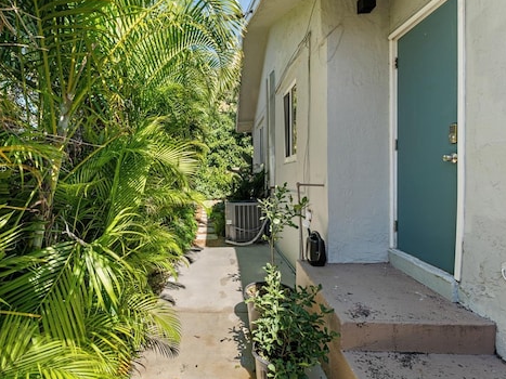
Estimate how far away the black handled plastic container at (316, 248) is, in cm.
330.9
